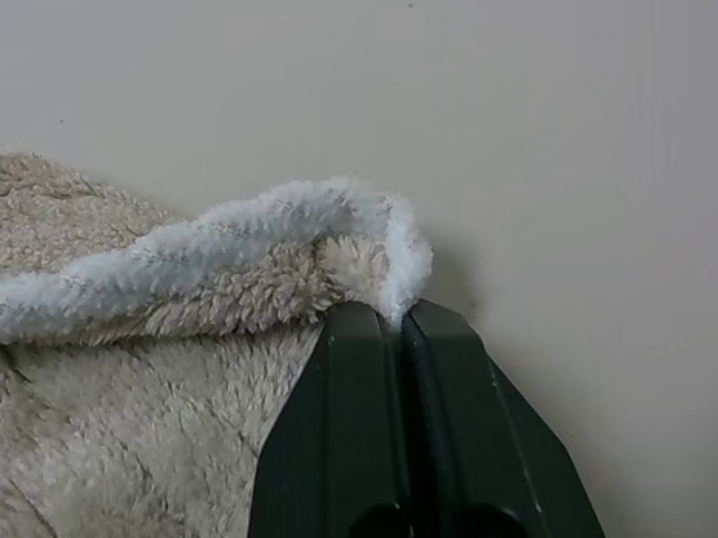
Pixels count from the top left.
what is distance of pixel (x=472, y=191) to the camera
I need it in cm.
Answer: 12
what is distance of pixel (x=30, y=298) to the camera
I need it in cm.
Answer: 8
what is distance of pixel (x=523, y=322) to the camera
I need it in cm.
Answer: 11
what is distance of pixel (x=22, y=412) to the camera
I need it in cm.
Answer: 8
